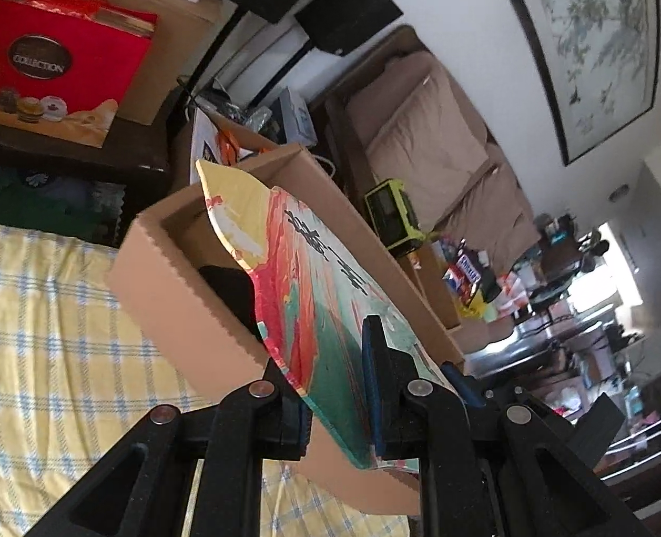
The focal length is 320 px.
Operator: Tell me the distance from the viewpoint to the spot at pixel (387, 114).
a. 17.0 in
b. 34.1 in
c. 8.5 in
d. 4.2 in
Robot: b.
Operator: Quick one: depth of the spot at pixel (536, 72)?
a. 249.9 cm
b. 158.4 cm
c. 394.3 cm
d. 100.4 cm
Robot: d.
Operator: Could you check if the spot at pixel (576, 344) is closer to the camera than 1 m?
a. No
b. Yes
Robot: a.
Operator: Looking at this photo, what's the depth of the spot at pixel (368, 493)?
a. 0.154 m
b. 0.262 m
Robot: b.
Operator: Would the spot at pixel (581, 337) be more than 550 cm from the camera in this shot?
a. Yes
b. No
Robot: b.
